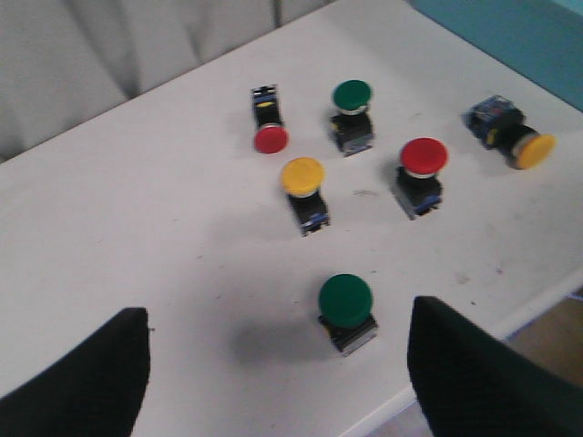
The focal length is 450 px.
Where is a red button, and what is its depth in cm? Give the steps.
Pixel: (271, 138)
Edges: (254, 139), (288, 139)
Span in the image = 288 - 254 = 34 px
Real span ≈ 3.6 cm
Distance = focal length * real span / span in the image = 450 * 3.6 / 34 = 47.6 cm
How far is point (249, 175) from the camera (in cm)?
47.3
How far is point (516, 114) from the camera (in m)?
0.435
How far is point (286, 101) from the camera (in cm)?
53.6
